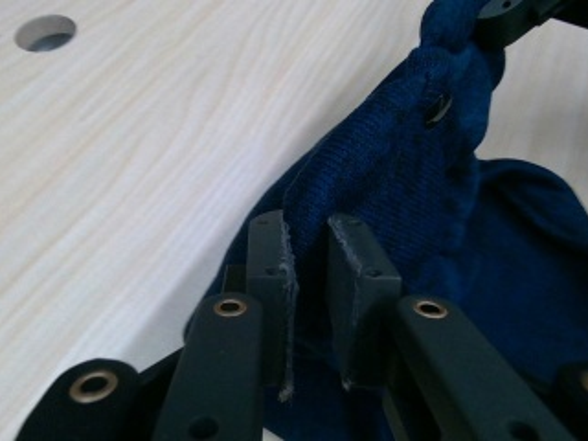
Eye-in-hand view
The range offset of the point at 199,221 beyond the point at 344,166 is 13.6 centimetres.
